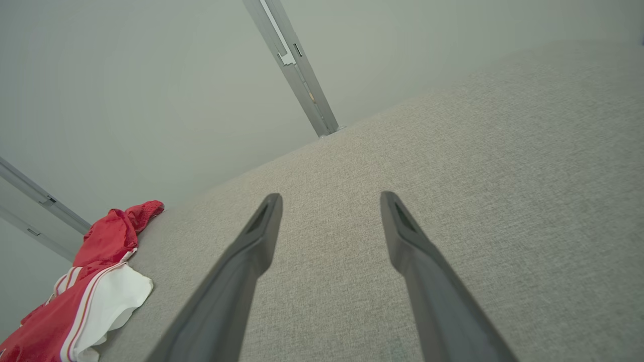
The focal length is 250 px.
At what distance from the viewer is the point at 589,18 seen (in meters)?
0.599

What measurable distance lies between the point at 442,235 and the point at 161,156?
2.877 ft

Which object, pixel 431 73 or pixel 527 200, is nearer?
pixel 527 200

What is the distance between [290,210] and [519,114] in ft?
0.928

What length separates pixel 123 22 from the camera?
594 millimetres

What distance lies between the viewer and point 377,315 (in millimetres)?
182

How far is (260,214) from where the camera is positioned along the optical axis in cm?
9.4

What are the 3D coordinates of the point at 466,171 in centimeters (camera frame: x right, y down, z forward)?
(14.0, -0.9, 23.9)

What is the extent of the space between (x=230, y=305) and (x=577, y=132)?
30.8 cm

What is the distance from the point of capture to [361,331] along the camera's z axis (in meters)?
0.179

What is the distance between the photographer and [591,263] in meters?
0.149

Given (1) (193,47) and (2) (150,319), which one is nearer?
(2) (150,319)

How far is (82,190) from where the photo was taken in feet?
2.869

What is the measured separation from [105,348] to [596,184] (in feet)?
1.709

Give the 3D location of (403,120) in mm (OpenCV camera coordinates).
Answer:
(122, -89, 367)

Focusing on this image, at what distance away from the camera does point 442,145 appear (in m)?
0.281

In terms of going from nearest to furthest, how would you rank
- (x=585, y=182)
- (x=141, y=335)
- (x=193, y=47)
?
(x=585, y=182) < (x=141, y=335) < (x=193, y=47)

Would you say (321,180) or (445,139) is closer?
(445,139)

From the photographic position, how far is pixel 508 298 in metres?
0.156

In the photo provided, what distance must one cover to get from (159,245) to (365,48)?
64.6 centimetres

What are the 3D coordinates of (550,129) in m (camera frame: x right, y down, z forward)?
(0.220, -0.049, 0.232)

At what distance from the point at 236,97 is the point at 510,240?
71.3 centimetres

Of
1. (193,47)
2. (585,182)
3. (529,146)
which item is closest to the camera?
(585,182)
